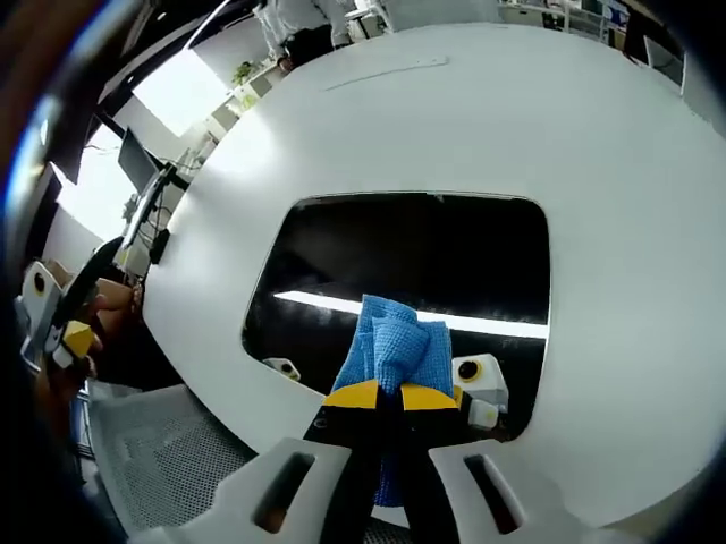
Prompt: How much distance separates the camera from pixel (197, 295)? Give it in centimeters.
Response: 25.6 centimeters

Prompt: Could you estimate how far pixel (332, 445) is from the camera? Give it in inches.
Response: 2.3 inches

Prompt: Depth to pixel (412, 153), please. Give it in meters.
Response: 0.201 meters

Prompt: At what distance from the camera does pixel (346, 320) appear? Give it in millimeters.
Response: 157 millimeters

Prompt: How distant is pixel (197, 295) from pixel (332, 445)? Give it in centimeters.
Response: 30.0 centimeters

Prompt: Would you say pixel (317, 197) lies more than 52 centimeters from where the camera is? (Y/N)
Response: N

